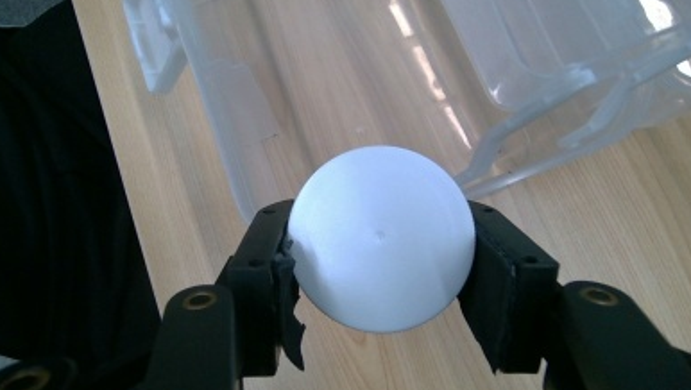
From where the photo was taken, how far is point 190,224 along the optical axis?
10.39 inches

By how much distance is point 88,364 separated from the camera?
29.4cm

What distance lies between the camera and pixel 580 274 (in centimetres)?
25.3

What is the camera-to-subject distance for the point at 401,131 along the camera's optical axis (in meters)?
0.274

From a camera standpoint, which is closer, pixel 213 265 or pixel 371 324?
pixel 371 324

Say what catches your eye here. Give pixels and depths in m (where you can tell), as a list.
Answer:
- box wall [231, 102]
- white ball [380, 251]: 0.072 m

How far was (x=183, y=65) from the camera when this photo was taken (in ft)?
0.686

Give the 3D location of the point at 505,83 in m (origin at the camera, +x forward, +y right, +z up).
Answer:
(0.281, 0.115, 0.080)

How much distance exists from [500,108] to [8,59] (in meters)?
0.408

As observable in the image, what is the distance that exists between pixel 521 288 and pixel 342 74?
24.5 centimetres

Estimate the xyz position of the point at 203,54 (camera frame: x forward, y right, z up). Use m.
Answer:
(0.185, -0.068, 0.067)

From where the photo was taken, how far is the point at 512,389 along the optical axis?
0.784 ft

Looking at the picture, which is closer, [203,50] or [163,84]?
[203,50]

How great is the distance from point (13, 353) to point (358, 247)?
30.8 centimetres

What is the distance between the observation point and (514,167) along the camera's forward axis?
0.879 feet

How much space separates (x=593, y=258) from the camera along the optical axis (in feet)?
0.837

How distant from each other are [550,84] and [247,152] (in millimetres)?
198
